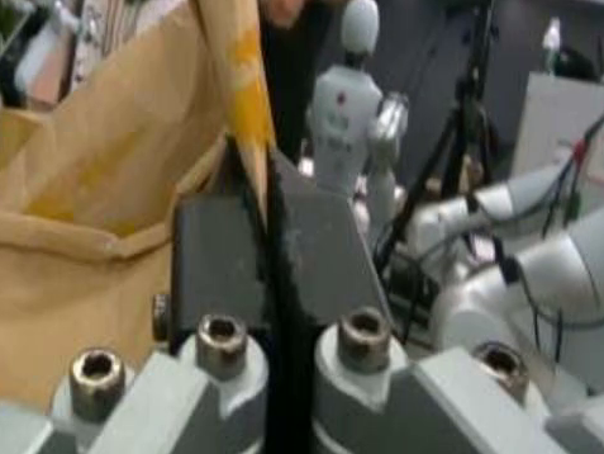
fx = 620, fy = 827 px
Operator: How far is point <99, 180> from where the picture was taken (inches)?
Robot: 7.1 inches.
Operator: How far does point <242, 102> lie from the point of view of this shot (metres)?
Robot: 0.133 metres.
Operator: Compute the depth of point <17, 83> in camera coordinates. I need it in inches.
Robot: 121.5 inches.
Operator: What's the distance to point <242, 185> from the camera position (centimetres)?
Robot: 13.2 centimetres.
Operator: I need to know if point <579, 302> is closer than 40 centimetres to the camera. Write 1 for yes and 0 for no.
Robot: 0
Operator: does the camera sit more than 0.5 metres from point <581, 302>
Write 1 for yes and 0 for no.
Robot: 1
